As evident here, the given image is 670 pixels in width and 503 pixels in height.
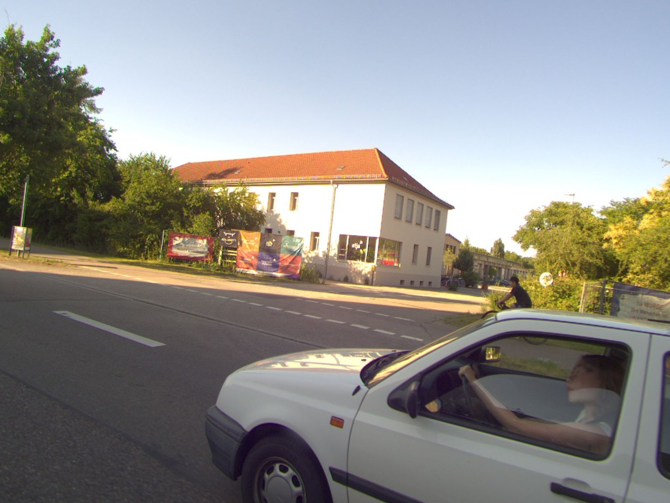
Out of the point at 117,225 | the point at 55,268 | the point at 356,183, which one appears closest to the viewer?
the point at 55,268

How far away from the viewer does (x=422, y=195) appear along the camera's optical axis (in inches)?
1490

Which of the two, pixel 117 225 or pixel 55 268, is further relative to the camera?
pixel 117 225

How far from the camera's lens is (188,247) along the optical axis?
25.1 m

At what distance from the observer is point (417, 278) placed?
39314mm

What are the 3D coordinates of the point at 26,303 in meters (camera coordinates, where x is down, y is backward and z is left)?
(0.99, -8.16, 6.11)

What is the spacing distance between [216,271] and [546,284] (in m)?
17.9

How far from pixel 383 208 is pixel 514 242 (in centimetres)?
1058

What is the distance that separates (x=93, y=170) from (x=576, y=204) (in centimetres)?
3425

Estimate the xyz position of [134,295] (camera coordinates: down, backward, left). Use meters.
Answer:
(1.15, -11.15, 5.43)

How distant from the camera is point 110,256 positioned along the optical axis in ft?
83.0

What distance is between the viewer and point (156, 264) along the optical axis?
23609 millimetres

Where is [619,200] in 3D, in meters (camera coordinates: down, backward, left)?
(-2.90, -24.83, -17.04)

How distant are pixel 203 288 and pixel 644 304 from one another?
14.5m

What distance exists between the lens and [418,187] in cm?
4143

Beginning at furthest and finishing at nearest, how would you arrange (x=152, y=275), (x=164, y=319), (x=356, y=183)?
(x=356, y=183), (x=152, y=275), (x=164, y=319)

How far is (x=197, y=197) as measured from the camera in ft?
92.7

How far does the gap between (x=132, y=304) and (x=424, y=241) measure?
3315 cm

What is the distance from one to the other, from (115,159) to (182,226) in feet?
39.4

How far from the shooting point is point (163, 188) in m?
28.4

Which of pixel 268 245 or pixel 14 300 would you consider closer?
pixel 14 300

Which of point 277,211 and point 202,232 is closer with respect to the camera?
point 202,232

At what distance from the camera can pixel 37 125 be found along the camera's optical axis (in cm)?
1761
